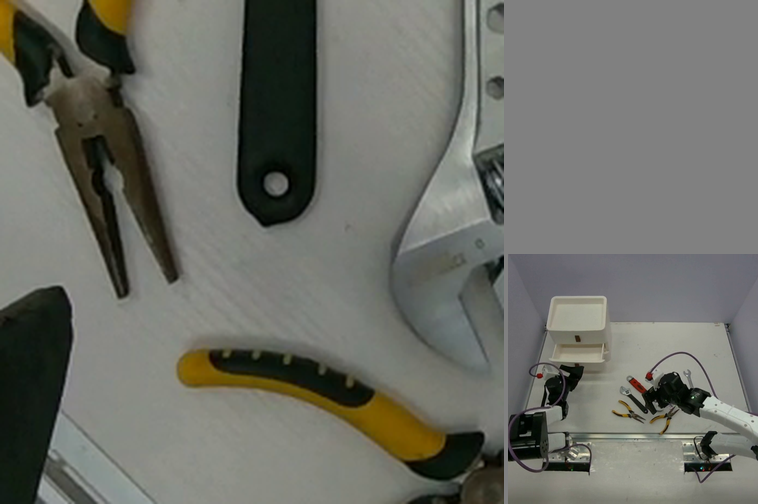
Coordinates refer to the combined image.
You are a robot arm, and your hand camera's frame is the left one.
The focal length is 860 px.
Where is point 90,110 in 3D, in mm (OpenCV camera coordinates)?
(-48, -43, 262)

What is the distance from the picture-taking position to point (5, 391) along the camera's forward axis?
0.127 m

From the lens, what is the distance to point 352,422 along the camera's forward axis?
26.3cm

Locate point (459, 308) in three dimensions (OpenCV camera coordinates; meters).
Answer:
(0.061, 0.017, 0.251)

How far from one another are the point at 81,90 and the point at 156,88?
0.022 meters

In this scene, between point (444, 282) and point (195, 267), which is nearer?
point (444, 282)

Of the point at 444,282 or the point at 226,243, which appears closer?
the point at 444,282

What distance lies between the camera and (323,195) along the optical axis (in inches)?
10.41

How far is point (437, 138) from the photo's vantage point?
0.256 m

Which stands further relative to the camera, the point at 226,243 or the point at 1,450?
the point at 226,243

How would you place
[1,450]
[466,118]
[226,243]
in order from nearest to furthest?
1. [1,450]
2. [466,118]
3. [226,243]

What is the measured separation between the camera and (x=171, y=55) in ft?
0.871

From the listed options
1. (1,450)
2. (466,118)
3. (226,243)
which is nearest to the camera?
(1,450)

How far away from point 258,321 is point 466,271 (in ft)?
0.221

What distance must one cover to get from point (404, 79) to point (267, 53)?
0.139ft

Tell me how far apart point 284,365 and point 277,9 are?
10.7cm

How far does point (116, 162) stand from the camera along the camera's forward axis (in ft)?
0.868

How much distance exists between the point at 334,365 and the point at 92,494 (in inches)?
3.56

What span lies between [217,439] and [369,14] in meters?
0.142

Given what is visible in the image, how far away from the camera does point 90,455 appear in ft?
0.950

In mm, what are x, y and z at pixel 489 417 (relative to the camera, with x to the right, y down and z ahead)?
(74, 51, 266)

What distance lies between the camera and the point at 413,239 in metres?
0.250

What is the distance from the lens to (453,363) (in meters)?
0.266
